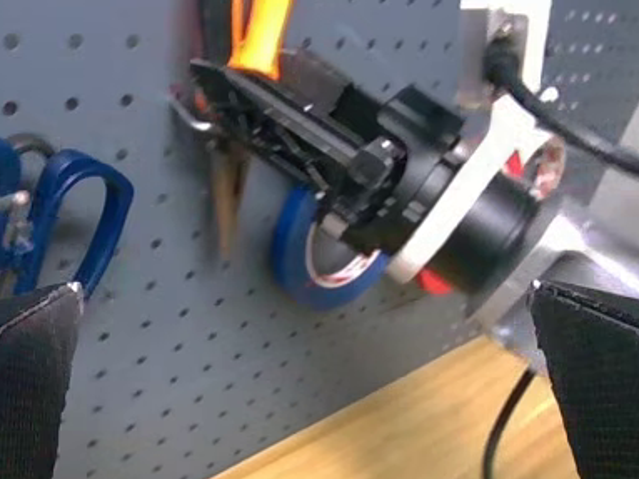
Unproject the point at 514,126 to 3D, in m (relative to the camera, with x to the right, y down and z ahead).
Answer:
(0.070, -0.041, 0.247)

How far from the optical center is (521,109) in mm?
243

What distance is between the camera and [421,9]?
0.39 m

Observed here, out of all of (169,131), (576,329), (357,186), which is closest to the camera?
(576,329)

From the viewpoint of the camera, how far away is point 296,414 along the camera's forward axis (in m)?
0.51

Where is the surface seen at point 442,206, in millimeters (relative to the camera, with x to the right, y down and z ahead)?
(45, -12, 252)

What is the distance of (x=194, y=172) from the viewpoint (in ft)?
1.05

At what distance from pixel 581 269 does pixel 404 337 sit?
1.077 ft

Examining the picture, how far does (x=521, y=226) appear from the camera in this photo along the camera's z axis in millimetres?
257

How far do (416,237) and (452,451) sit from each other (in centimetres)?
32.0

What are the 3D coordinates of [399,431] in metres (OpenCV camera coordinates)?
(0.061, 0.150, 0.518)

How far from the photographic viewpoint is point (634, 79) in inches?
27.44

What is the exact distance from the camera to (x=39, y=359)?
8.4 cm

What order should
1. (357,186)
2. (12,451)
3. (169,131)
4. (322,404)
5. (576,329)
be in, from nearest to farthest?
(12,451), (576,329), (357,186), (169,131), (322,404)

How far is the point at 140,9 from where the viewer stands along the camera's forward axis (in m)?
0.26

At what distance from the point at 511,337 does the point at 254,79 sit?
0.14 metres

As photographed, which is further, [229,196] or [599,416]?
[229,196]

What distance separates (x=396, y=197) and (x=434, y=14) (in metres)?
0.20

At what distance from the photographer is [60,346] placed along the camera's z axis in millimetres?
93

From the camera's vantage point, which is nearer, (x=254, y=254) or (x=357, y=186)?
(x=357, y=186)

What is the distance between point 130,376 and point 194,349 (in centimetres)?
4.4

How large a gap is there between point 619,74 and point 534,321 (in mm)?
626
